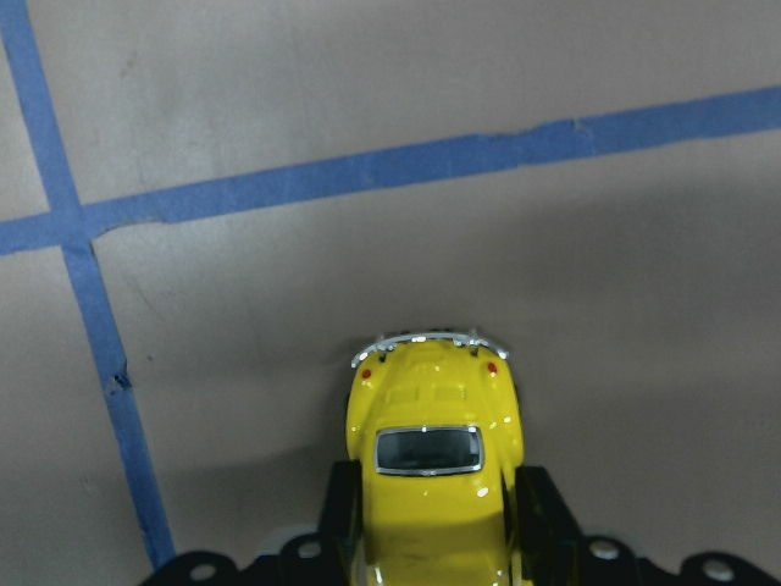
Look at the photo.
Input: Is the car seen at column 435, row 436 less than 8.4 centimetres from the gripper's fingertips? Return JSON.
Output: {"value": true}
